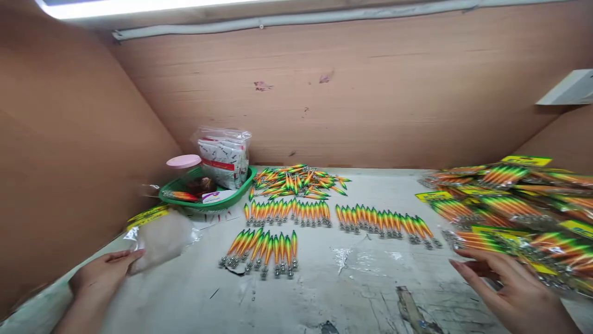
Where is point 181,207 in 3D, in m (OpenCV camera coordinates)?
(-0.371, 0.177, 0.491)

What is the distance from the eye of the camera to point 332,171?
60.6cm

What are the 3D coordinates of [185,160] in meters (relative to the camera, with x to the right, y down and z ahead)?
(-0.319, -0.028, 0.437)

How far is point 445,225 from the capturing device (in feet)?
1.29

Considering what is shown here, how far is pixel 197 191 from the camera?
533mm

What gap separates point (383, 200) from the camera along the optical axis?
1.603 feet

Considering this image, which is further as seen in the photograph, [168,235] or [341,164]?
[341,164]

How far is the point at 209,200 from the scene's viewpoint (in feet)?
1.61

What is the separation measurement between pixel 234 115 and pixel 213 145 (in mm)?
143

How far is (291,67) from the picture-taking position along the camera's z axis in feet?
1.18

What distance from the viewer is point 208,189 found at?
0.53 meters

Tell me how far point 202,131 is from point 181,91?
0.501 ft

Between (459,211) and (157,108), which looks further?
(157,108)

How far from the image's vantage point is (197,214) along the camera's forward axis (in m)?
0.47

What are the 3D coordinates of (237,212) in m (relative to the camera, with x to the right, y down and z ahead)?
(-0.172, 0.190, 0.465)

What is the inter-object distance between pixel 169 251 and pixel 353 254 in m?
0.45

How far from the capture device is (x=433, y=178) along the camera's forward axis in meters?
0.53

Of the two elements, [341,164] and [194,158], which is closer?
[194,158]

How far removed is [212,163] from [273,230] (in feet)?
1.15

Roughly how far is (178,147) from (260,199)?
461 millimetres

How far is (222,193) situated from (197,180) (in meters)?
0.11
